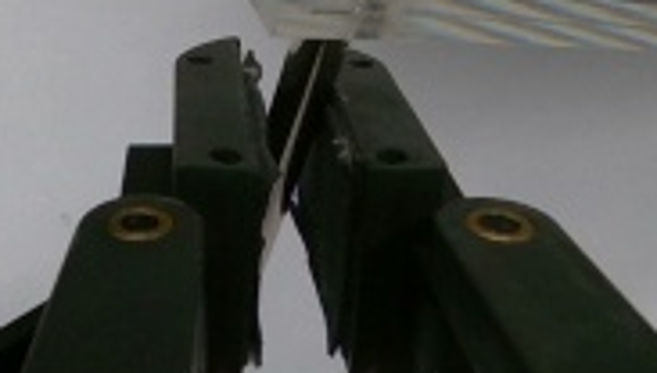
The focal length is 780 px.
| closer to camera (the surface at (44, 245) vs the surface at (213, 199)) | The surface at (213, 199). |
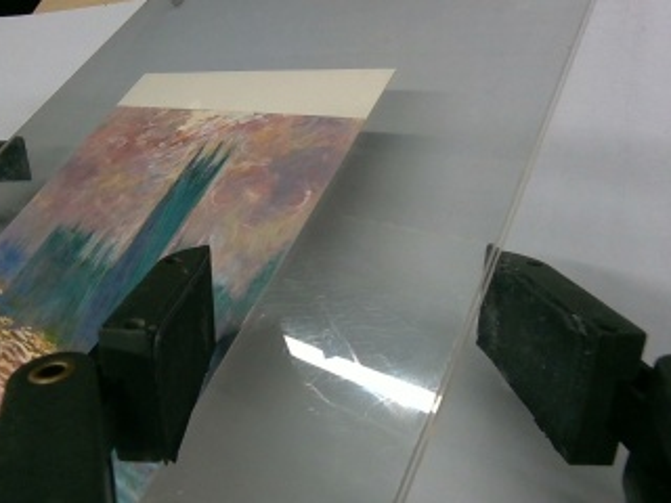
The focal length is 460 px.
| closer to camera (the surface at (424, 61) vs the surface at (120, 416)) | The surface at (120, 416). |
